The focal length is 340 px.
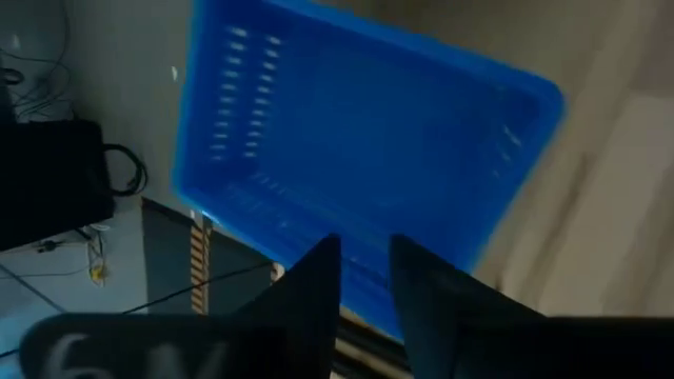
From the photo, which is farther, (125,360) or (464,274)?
(464,274)

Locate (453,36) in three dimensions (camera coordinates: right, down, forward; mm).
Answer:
(97, -133, 287)

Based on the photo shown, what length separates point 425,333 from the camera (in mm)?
76

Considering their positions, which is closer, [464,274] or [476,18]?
[464,274]

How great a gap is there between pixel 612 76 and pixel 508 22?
3.38 inches

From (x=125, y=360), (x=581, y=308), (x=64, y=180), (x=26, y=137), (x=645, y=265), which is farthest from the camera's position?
(x=64, y=180)

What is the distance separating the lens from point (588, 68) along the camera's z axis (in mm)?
254

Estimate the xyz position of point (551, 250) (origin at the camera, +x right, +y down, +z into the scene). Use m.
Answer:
(0.187, 0.050, 0.298)

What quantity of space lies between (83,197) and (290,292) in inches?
89.68

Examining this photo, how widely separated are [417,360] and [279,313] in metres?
0.042

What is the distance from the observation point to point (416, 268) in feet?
0.266

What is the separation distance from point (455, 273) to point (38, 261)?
325.0 centimetres

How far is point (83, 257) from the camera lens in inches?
84.84

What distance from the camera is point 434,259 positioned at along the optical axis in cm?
8.5

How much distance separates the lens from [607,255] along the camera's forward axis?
28.1 cm

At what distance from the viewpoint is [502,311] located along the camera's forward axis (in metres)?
0.061

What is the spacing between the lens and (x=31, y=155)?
163.2 centimetres

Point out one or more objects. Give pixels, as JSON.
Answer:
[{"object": "blue baskets", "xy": [358, 137]}]
